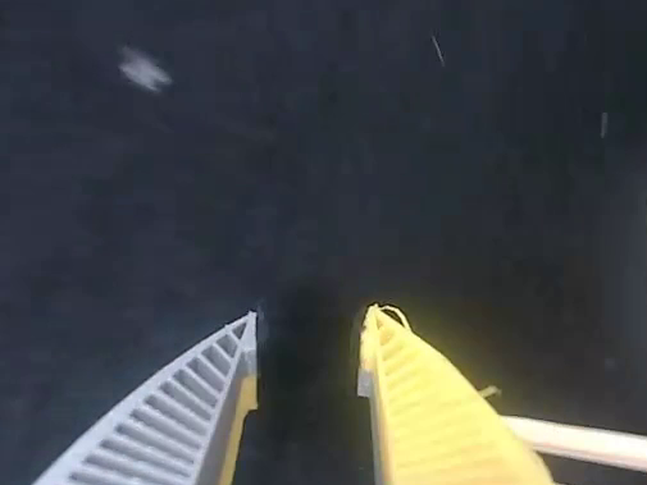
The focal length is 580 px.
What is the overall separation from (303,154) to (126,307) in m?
0.05

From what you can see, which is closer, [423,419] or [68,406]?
[423,419]

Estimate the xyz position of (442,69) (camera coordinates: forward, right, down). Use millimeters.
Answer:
(137, 28, -40)

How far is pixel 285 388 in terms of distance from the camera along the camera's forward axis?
0.14m

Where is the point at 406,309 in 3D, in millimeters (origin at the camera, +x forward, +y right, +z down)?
(136, 19, 16)

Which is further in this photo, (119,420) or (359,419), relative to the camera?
(359,419)

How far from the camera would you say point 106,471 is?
0.274 ft

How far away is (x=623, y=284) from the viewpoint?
138mm

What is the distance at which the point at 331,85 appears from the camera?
0.14 metres

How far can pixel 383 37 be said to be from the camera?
0.14 metres

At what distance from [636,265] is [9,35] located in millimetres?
154

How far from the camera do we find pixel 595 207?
13.8 cm

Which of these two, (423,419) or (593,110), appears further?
(593,110)

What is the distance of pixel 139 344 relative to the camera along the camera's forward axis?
0.13 m

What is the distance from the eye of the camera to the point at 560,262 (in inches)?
5.40

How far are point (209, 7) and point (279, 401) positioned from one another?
0.09 m

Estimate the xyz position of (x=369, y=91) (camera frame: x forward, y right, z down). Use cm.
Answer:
(13.6, 1.1, -3.5)

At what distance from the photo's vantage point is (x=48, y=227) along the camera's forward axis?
133 millimetres

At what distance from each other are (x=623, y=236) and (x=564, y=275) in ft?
0.06

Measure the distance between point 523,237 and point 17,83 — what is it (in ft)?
0.40
